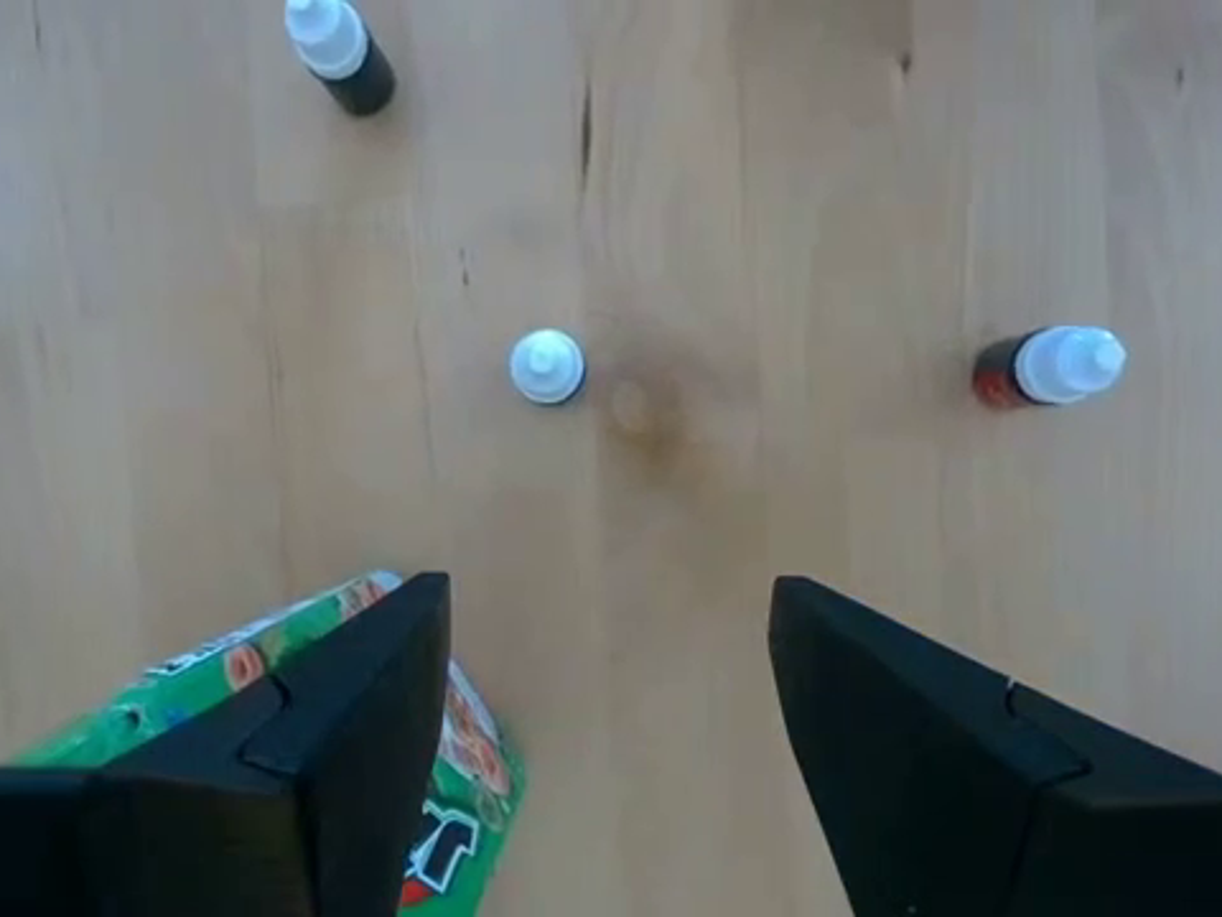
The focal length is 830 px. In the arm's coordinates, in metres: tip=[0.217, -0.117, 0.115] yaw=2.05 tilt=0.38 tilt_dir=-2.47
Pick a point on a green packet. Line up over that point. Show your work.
Green packet: pixel (472, 796)
Spot straight below the gripper: (604, 544)
Error right in the image ≈ -0.032 m
Error up in the image ≈ -0.058 m
Image right, in the arm's axes = (cos(yaw), sin(yaw)) = (cos(2.05), sin(2.05)) = (-0.461, 0.887)
Image up, in the arm's axes = (-sin(yaw), cos(yaw)) = (-0.887, -0.461)
Move = error right × image right + error up × image up = -0.032 × (-0.461, 0.887) + (-0.058) × (-0.887, -0.461) = (0.066, -0.002) m
Goal = tip + move = (0.217, -0.117) + (0.066, -0.002) = (0.283, -0.119) m
Length of the move = √(0.066² + (-0.002)²) = 0.066 m
Lined up before the move (within 0.02 m)? 0.066 ≥ 0.02, so no
